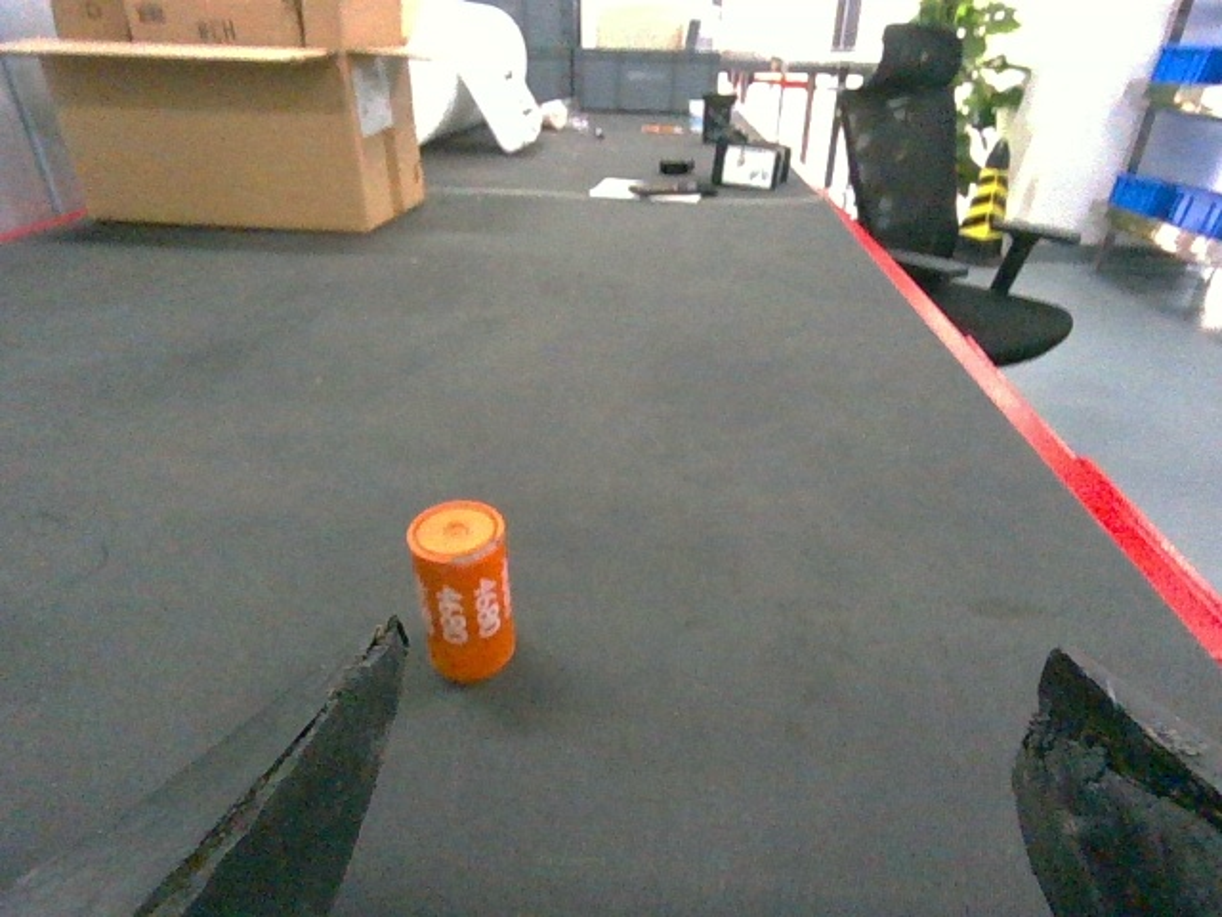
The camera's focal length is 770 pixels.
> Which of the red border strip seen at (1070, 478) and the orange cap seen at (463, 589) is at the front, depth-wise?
the orange cap
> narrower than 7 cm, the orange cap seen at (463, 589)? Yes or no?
yes
